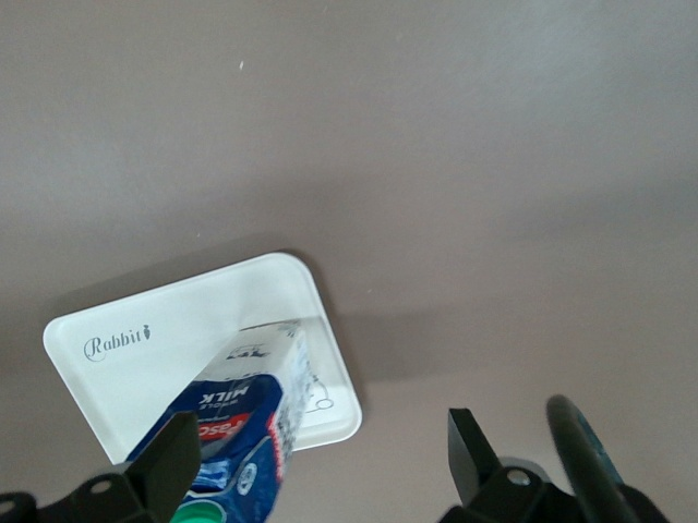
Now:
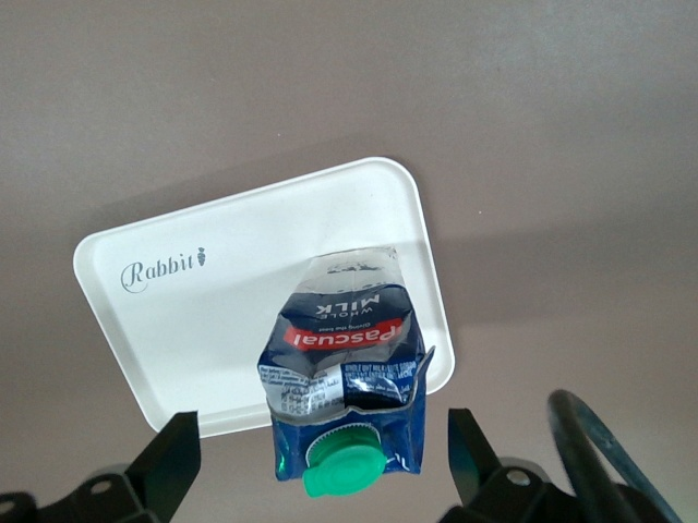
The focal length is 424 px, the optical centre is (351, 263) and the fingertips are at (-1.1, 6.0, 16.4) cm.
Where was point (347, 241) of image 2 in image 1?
[262, 317]
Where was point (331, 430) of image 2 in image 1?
[185, 503]
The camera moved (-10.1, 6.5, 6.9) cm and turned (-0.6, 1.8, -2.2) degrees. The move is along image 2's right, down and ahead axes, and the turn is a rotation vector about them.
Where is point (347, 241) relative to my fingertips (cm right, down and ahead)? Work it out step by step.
In image 1: (262, 317)
Lens distortion: small
Corrected for the turn = (262, 317) rotated by (0.6, -1.8, 2.2) degrees = (246, 309)
Shift in x = 246 − 347 = -101 px
Pixels from centre = 246 − 351 = -105 px
Depth = (focal length × move right − pixels from centre × move ahead) / shift = (424 × (-10.1) − (-105) × 6.9) / (-101) = (-4282.4 − (-724.5)) / (-101) = -3557.9 / (-101) = 35.2 cm
Right of the camera = (x − centre x) × depth / focal length = (347 − 351) × 35.2 / 424 = -0.3 cm
Down from the camera = (y − centre y) × depth / focal length = (241 − 263) × 35.2 / 424 = -1.8 cm
From the fingertips = (right, down, depth) − fingertips = (-0.3, -1.8, 35.2) − (-1.1, 6.0, 16.4) = (0.8, -7.8, 18.8) cm
If I closed now, would that point be between the fingertips? no
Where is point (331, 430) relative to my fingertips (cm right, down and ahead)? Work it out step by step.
In image 1: (185, 503)
Lens distortion: small
Corrected for the turn = (185, 503) rotated by (0.6, -1.8, 2.2) degrees = (161, 493)
Shift in x = 161 − 331 = -170 px
Pixels from centre = 161 − 351 = -190 px
Depth = (focal length × move right − pixels from centre × move ahead) / shift = (424 × (-10.1) − (-190) × 6.9) / (-170) = (-4282.4 − (-1311)) / (-170) = -2971.4 / (-170) = 17.5 cm
Right of the camera = (x − centre x) × depth / focal length = (331 − 351) × 17.5 / 424 = -0.8 cm
Down from the camera = (y − centre y) × depth / focal length = (430 − 263) × 17.5 / 424 = 6.9 cm
From the fingertips = (right, down, depth) − fingertips = (-0.8, 6.9, 17.5) − (-1.1, 6.0, 16.4) = (0.3, 0.9, 1.1) cm
If I closed now, would that point be between the fingertips? maybe
